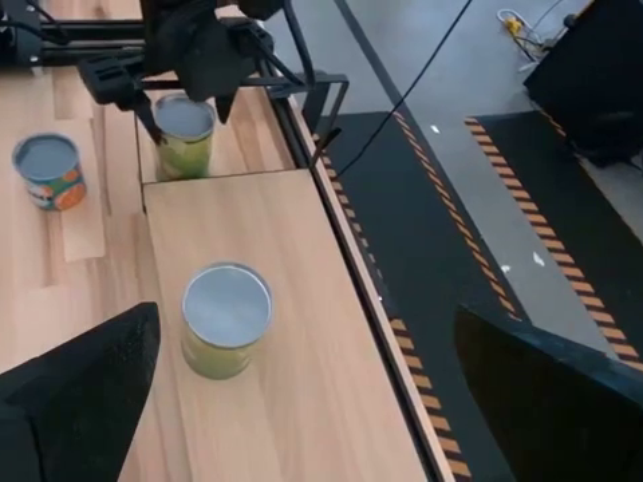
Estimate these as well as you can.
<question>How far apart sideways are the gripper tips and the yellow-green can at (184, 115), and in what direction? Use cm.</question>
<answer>My estimate is 10.6 centimeters to the left.</answer>
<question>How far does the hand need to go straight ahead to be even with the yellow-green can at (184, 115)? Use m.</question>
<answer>0.392 meters.</answer>
